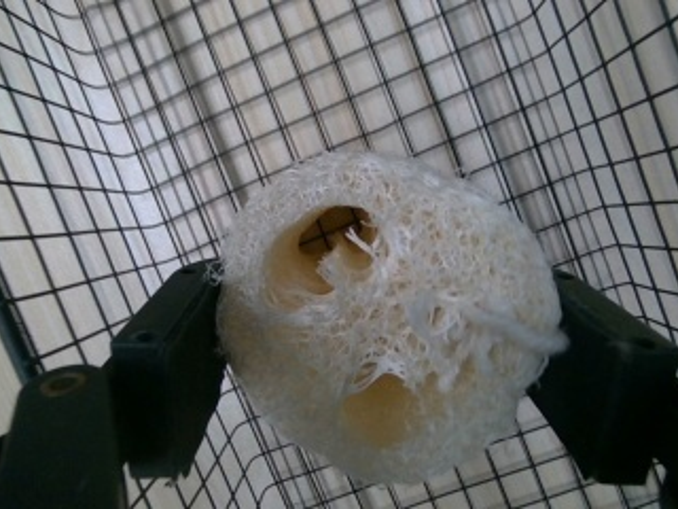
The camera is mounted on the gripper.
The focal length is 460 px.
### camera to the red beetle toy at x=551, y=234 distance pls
I don't see any red beetle toy in this image.

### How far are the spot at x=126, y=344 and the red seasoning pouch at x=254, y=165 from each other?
I can't find the red seasoning pouch in this picture.

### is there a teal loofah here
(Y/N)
N

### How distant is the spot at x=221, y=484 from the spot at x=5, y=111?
About 162mm

